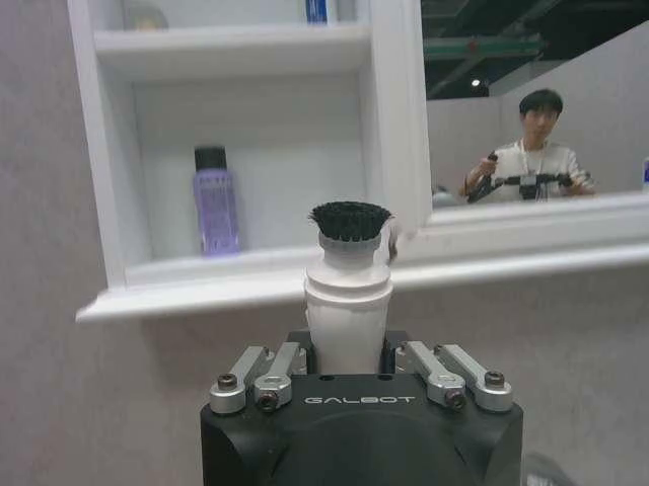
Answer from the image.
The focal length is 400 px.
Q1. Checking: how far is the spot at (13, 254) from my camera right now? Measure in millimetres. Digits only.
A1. 437

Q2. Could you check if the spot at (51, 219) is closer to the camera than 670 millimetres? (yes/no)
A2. Yes

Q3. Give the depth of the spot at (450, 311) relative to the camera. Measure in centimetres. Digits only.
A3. 51.0

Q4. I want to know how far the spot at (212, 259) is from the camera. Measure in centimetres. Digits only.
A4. 44.9

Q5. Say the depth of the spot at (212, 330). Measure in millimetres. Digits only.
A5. 465

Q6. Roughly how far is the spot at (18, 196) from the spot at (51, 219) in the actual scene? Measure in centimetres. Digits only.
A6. 4.0

